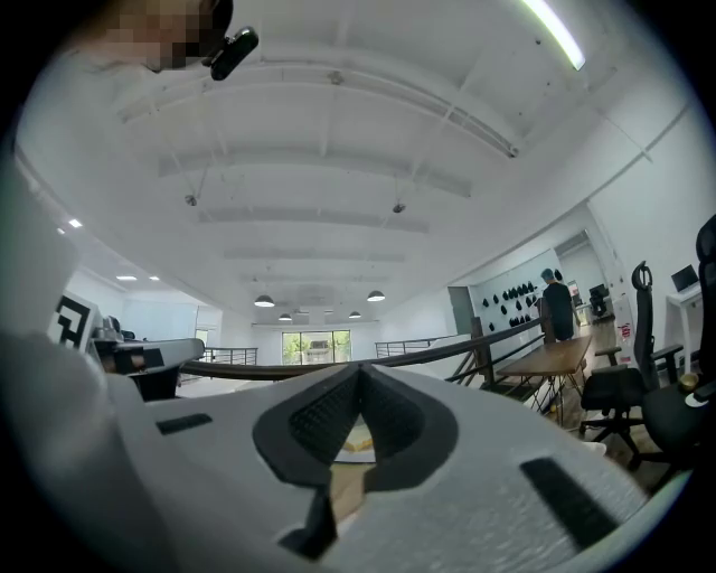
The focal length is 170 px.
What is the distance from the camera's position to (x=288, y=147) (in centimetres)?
192.7

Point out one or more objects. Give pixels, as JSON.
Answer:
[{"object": "yellow food", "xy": [355, 438]}]

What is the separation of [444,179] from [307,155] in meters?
2.385

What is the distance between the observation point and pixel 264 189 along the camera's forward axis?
255.4 centimetres

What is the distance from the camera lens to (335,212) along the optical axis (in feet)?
10.943

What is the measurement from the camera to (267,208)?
9.800 ft

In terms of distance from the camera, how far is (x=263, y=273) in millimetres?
4954

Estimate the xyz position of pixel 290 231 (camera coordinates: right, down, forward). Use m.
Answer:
(-1.588, -1.168, 3.621)

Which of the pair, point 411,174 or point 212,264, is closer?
point 411,174

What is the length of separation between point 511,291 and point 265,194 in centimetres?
623.4

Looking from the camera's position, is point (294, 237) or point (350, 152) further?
point (294, 237)

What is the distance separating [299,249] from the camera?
13.953 ft

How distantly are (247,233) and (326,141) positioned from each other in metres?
2.740

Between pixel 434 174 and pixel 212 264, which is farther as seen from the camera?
pixel 212 264

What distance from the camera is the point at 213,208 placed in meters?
2.612

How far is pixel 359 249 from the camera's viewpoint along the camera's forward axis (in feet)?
14.950

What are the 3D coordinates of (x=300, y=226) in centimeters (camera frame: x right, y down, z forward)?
(-131.9, -123.5, 354.3)

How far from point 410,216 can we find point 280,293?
5.230 metres
